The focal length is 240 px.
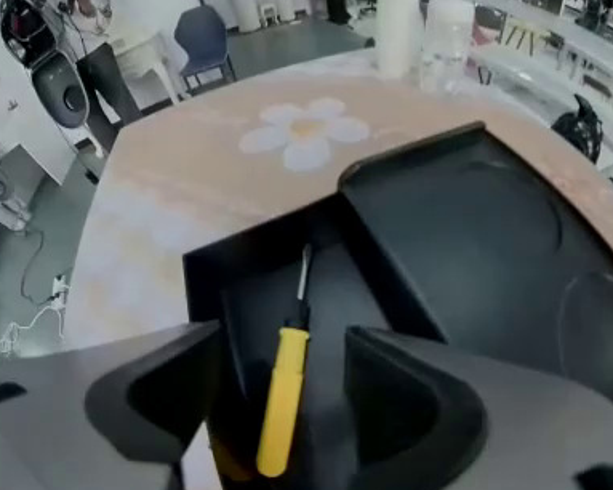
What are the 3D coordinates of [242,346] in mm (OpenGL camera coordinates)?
(-50, -82, -187)

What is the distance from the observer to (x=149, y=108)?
6.661 ft

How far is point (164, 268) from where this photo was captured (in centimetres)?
22.8

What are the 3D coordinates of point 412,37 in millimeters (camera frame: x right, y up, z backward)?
(197, 358, -320)

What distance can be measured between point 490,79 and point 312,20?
350.4cm

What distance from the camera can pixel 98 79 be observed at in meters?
1.042

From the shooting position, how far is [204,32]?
4.701 feet

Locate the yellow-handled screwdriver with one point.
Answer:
(279, 401)

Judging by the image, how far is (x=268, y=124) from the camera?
33.7cm

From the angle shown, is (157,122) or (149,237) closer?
(149,237)

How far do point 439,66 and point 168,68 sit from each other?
7.583 ft

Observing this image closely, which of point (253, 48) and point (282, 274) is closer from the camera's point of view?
point (282, 274)

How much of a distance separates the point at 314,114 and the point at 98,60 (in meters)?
1.745

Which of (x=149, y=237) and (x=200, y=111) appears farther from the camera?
(x=200, y=111)

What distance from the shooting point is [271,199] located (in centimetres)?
25.7

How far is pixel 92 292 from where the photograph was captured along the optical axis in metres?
0.219

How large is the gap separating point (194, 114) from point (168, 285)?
1.149 ft

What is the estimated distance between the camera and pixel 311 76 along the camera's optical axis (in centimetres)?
41.6
